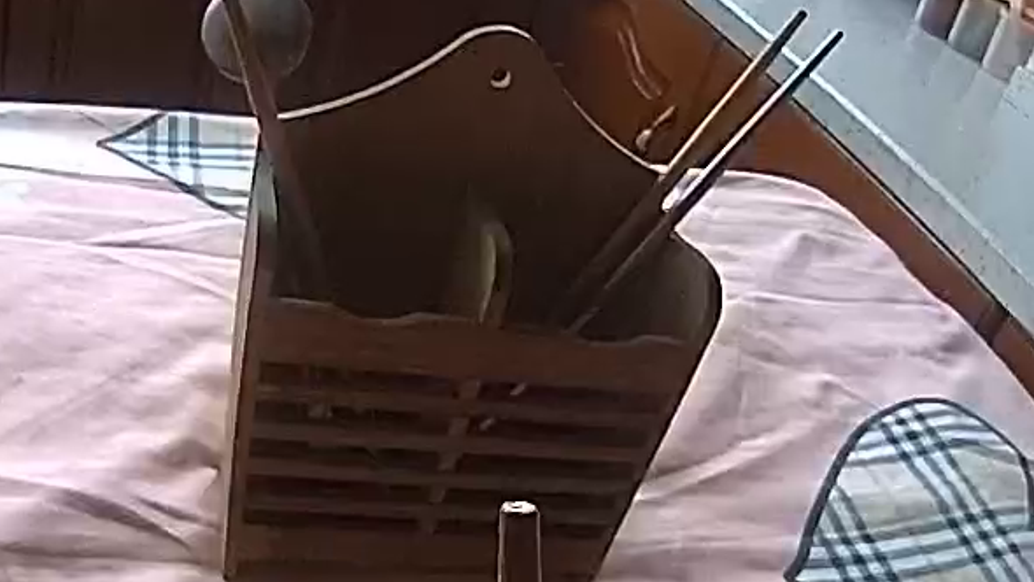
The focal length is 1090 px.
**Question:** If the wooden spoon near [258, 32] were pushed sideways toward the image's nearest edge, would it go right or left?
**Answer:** left

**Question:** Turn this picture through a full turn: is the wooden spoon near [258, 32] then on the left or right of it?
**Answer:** left

